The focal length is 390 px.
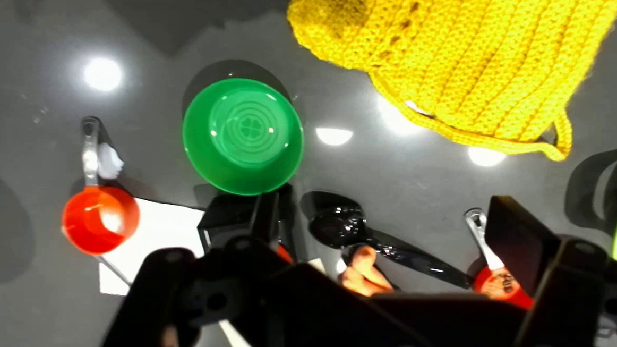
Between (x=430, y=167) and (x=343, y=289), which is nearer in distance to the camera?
(x=343, y=289)

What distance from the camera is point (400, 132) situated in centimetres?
41.8

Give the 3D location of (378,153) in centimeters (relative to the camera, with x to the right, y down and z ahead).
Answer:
(7.7, -2.2, 42.9)

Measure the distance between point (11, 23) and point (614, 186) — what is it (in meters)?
0.664

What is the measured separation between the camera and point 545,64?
13.88 inches

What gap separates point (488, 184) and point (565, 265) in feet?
1.179

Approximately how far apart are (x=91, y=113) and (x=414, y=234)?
39.2 cm

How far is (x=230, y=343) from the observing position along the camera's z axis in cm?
54.6

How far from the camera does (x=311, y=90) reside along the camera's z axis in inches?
16.03

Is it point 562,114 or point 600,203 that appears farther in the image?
point 600,203

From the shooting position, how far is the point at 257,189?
16.33 inches

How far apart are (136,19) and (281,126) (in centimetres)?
17.8

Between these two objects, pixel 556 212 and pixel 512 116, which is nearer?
pixel 512 116

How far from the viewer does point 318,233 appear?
0.433 meters

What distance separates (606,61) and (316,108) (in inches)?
11.44

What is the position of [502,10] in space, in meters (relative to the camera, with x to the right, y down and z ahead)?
(0.177, -0.149, 0.351)

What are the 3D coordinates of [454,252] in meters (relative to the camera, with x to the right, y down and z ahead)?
(0.175, 0.094, 0.466)

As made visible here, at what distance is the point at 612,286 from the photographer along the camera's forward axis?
0.364 feet

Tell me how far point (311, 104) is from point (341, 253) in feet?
0.600

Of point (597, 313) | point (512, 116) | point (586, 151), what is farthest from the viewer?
point (586, 151)

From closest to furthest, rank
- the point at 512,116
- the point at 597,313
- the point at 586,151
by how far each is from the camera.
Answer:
the point at 597,313 < the point at 512,116 < the point at 586,151

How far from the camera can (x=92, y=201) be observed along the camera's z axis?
17.78 inches

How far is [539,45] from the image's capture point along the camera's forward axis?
351mm
